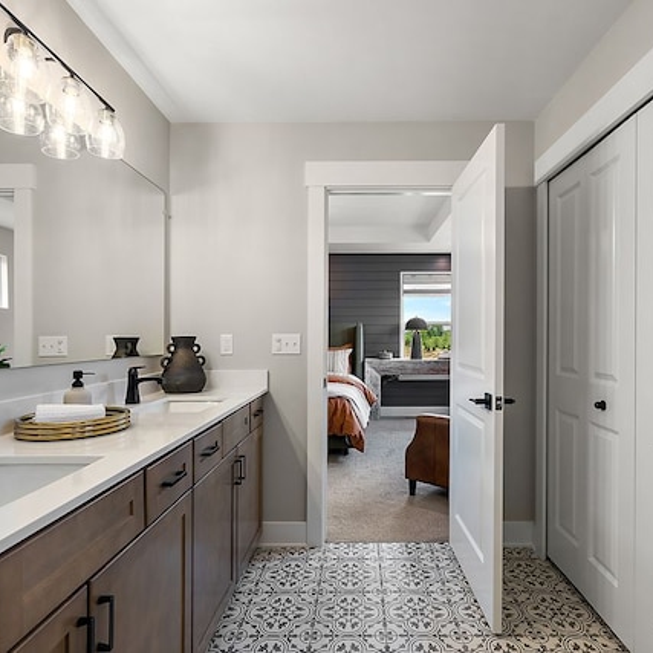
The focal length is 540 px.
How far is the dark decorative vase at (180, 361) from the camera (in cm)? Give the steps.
Edge pixels: (183, 335), (183, 394)
Physical size: about 29.8 cm
Size in pixels = 394 - 335 = 59 px
Depth = focal length * physical size / size in pixels = 540 * 29.8 / 59 = 272.7 cm
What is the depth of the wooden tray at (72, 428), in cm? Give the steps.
Edge pixels: (12, 430), (131, 419)
Physical size: about 35.2 cm
Size in pixels = sqrt((131 - 12)^2 + (430 - 419)^2) = 120 px
Depth = focal length * physical size / size in pixels = 540 * 35.2 / 120 = 158.4 cm
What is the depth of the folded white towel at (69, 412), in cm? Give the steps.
Edge pixels: (34, 412), (105, 412)
Physical size: about 21.5 cm
Size in pixels = 105 - 34 = 71 px
Depth = focal length * physical size / size in pixels = 540 * 21.5 / 71 = 163.5 cm
